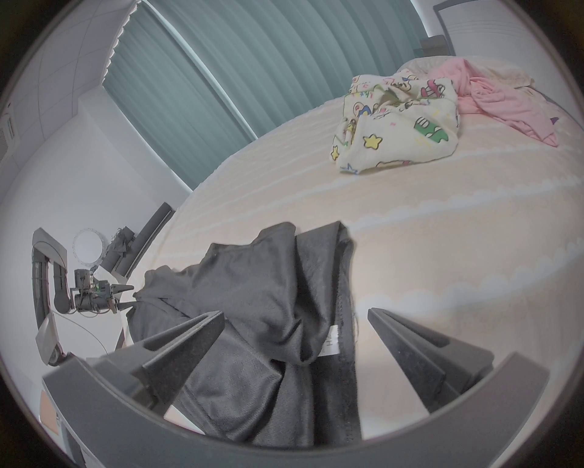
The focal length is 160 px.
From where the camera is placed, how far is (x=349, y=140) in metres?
0.17

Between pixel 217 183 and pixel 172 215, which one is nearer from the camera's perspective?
pixel 217 183

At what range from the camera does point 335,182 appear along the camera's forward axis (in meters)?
0.20

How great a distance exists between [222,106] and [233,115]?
0.15 meters

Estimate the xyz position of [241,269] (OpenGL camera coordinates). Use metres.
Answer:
(-0.053, -0.038, -0.159)

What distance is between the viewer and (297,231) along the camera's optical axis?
0.594ft

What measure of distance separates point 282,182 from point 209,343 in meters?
0.27

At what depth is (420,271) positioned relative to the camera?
0.297ft

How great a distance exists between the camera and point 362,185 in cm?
17.4

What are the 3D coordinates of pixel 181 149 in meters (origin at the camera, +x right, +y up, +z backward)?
(-1.508, 1.150, -1.731)

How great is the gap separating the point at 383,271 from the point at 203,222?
45.6 centimetres

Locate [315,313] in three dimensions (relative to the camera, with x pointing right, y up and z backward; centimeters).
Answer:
(1.8, -5.9, -10.8)

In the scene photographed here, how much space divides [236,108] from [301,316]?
5.976 feet

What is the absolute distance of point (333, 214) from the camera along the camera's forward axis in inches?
6.66

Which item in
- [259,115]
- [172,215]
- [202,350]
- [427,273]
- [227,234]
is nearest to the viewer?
[202,350]

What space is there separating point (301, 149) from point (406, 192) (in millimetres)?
312

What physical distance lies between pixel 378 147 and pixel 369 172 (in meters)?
0.03

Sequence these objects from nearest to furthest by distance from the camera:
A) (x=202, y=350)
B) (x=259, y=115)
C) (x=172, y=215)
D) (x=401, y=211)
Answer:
(x=202, y=350) → (x=401, y=211) → (x=259, y=115) → (x=172, y=215)

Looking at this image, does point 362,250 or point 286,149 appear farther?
point 286,149

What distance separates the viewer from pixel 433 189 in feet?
0.39

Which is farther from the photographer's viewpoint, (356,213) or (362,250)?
(356,213)

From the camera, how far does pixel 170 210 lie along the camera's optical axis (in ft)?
6.60

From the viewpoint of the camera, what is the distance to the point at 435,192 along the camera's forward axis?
116 mm
